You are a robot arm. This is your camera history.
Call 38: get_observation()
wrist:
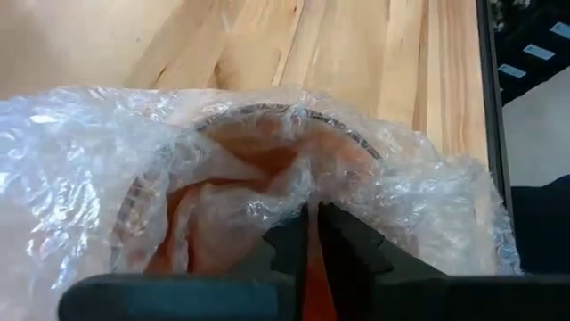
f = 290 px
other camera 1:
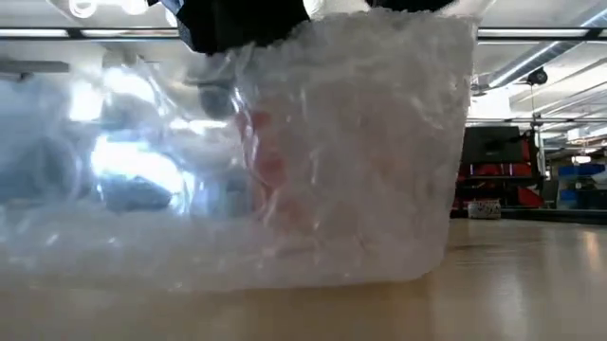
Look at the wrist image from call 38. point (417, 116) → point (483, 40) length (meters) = 0.16
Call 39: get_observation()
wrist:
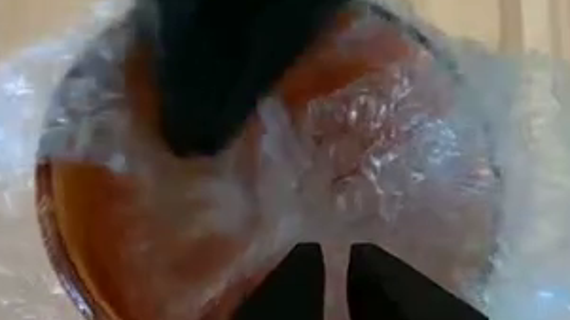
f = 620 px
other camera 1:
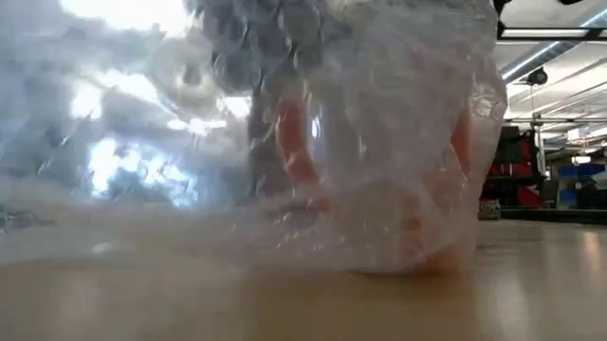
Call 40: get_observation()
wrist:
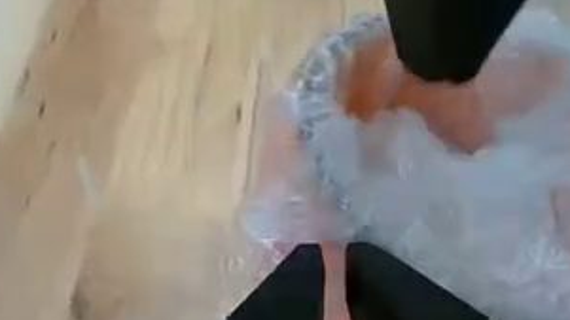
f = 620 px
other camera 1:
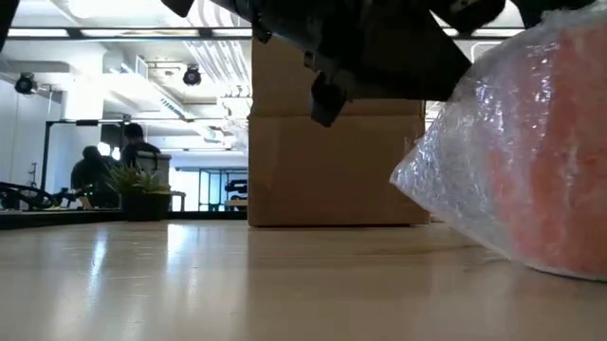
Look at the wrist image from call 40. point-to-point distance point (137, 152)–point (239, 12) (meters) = 0.11
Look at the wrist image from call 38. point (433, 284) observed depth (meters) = 0.04
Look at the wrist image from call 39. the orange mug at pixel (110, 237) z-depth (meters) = 0.13
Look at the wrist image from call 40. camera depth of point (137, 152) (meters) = 0.25
